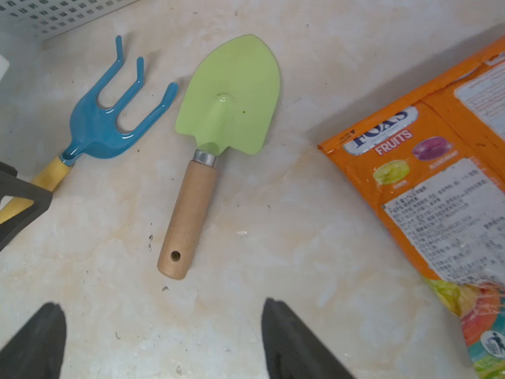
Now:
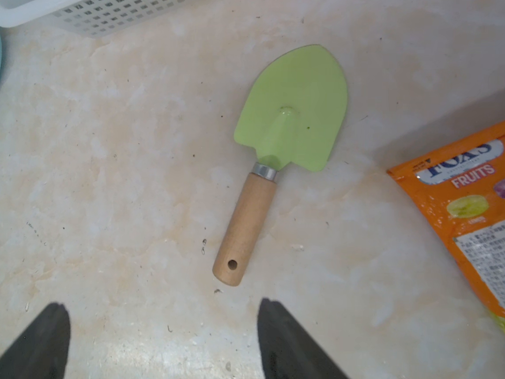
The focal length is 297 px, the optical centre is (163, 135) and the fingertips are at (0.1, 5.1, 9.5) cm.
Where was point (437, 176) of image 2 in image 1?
[362, 146]
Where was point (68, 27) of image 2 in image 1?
[7, 29]
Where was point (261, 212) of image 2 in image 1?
[203, 199]
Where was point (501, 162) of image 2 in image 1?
[417, 127]
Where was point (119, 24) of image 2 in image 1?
[60, 24]
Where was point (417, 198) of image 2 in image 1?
[347, 170]
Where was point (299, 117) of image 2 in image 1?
[235, 102]
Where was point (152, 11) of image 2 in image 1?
[93, 11]
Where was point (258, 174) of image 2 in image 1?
[198, 160]
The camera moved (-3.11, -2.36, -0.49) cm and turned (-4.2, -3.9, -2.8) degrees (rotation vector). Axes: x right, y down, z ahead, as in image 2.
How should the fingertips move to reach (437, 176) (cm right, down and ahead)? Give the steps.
Match in image 1: (362, 146)
Lens distortion: small
With the camera's turn undone = (362, 146) rotated by (4.2, 3.9, 2.8) degrees = (392, 135)
Disparity in x = 392 - 437 = -45 px
Pixels from centre = 392 - 163 = 229 px
Depth = (focal length * move right - pixels from centre * move ahead) / disparity = (297 * (-3.11) - 229 * (-0.49)) / (-45) = (-923.67 - (-112.21)) / (-45) = -811.46 / (-45) = 18.0 cm
Right of the camera ≈ 16.7 cm
Down from the camera ≈ 2.3 cm
Offset = (right, down, depth) - fingertips = (16.7, 2.3, 18.0) - (0.1, 5.1, 9.5) = (16.6, -2.8, 8.5) cm
Between the fingers? no
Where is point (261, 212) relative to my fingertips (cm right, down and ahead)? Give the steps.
Match in image 1: (203, 199)
Lens distortion: small
With the camera's turn undone = (203, 199) rotated by (4.2, 3.9, 2.8) degrees = (220, 179)
Disparity in x = 220 - 261 = -41 px
Pixels from centre = 220 - 163 = 57 px
Depth = (focal length * move right - pixels from centre * move ahead) / disparity = (297 * (-3.11) - 57 * (-0.49)) / (-41) = (-923.67 - (-27.93)) / (-41) = -895.74 / (-41) = 21.8 cm
Right of the camera ≈ 7.3 cm
Down from the camera ≈ 5.2 cm
Offset = (right, down, depth) - fingertips = (7.3, 5.2, 21.8) - (0.1, 5.1, 9.5) = (7.2, 0.1, 12.3) cm
Between the fingers? no
